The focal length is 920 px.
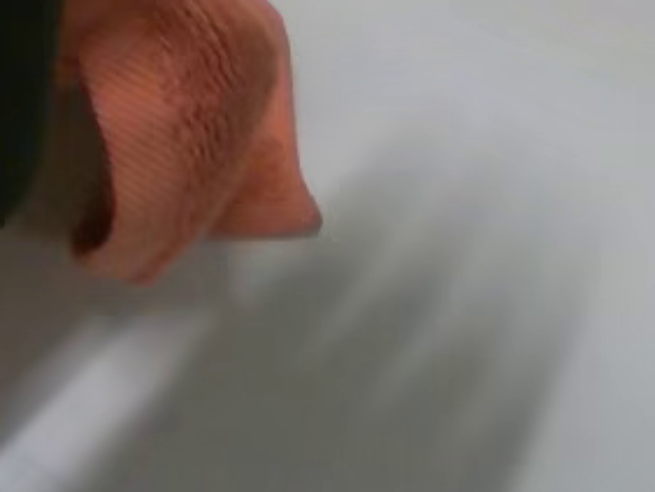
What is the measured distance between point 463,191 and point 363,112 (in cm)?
5.3

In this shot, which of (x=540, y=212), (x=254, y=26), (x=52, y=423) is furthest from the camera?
(x=540, y=212)

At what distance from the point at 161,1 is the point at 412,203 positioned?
175mm

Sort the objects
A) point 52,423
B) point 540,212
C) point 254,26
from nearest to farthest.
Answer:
point 254,26, point 52,423, point 540,212

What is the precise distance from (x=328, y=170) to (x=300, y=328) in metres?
0.08

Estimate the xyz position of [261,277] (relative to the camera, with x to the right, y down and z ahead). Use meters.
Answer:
(-0.020, 0.009, 0.292)

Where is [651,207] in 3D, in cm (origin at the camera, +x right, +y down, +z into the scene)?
(14.5, -1.6, 39.8)

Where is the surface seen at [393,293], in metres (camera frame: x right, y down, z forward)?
(0.022, 0.015, 0.305)

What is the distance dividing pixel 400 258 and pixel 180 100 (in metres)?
0.14

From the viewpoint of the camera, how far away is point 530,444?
0.935ft

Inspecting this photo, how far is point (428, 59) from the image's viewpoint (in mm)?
419

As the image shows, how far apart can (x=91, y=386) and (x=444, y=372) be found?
0.10 meters

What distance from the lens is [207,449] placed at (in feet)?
0.81

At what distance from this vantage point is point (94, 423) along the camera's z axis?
243 millimetres

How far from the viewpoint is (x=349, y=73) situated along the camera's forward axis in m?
0.39

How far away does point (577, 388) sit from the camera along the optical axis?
0.31 metres

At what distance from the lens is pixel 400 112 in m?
0.38

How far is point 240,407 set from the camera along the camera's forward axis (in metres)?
0.26

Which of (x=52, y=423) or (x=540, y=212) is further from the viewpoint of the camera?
(x=540, y=212)

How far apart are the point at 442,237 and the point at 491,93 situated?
0.11 m

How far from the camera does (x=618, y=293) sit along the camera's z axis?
1.142ft

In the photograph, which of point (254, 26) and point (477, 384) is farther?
point (477, 384)
